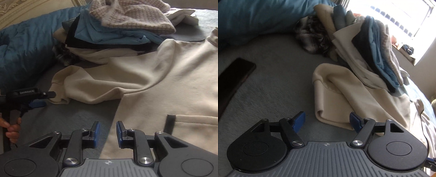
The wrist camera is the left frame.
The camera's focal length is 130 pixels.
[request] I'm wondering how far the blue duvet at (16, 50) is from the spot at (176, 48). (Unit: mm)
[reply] 686 mm
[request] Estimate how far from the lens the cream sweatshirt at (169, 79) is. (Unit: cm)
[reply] 24.3 cm
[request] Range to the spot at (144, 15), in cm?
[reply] 39.9 cm
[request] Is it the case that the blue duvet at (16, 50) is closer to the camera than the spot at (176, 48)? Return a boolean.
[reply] false
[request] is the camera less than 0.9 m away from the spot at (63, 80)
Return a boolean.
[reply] true
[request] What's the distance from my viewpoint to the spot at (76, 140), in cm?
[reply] 7.8 cm
